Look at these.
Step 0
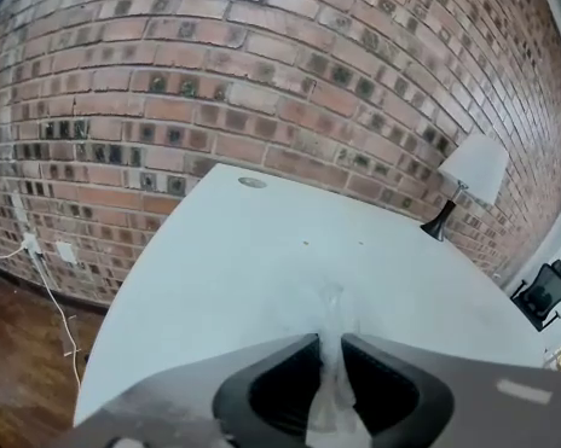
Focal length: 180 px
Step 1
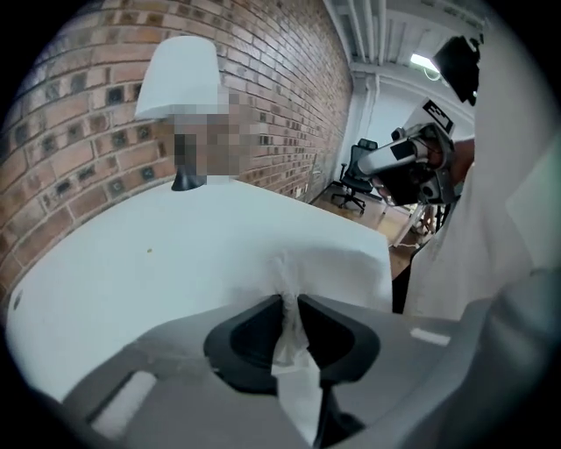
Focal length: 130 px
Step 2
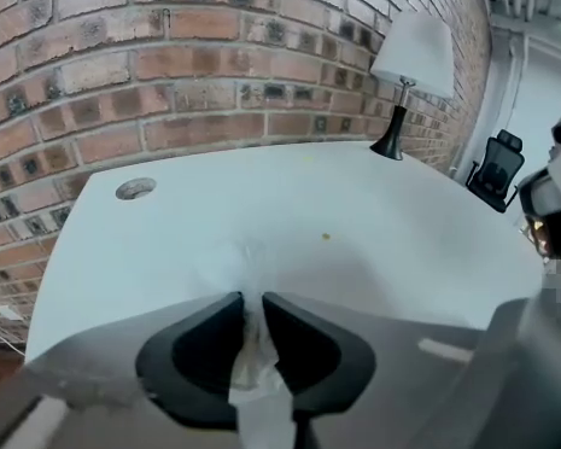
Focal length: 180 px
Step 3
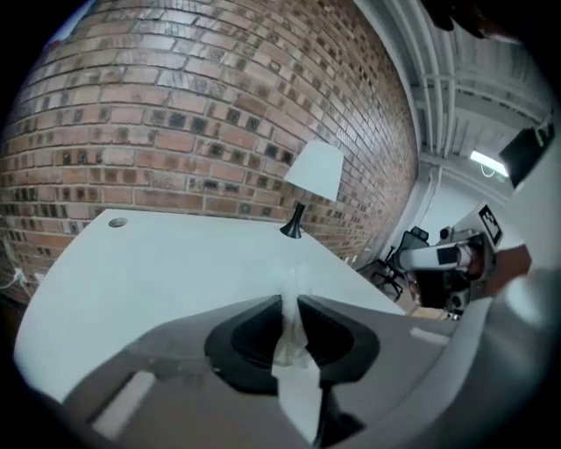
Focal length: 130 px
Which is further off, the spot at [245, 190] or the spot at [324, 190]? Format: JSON {"value": "spot at [245, 190]"}
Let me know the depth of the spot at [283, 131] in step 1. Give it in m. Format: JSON {"value_m": 0.731}
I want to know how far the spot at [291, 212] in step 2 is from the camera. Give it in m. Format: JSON {"value_m": 0.211}
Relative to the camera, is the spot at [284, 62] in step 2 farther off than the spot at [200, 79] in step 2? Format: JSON {"value": true}
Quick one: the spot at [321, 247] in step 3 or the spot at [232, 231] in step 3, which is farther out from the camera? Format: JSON {"value": "spot at [321, 247] in step 3"}
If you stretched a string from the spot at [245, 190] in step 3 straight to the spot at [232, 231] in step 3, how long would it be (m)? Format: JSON {"value_m": 0.168}
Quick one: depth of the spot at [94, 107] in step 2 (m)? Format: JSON {"value_m": 0.154}
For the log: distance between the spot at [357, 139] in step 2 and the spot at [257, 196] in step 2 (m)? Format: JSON {"value_m": 0.473}
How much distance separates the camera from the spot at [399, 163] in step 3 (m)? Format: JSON {"value_m": 1.165}
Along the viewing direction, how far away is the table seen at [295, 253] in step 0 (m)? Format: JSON {"value_m": 0.219}
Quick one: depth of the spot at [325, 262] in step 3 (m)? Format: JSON {"value_m": 0.441}
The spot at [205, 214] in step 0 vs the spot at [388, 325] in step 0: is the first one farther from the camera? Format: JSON {"value": true}
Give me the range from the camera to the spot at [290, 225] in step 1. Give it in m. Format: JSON {"value_m": 0.224}
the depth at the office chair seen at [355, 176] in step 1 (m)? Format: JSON {"value_m": 2.082}
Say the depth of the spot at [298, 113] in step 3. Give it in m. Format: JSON {"value_m": 0.426}
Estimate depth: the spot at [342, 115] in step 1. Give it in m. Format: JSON {"value_m": 1.776}
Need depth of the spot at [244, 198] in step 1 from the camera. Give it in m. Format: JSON {"value_m": 0.284}
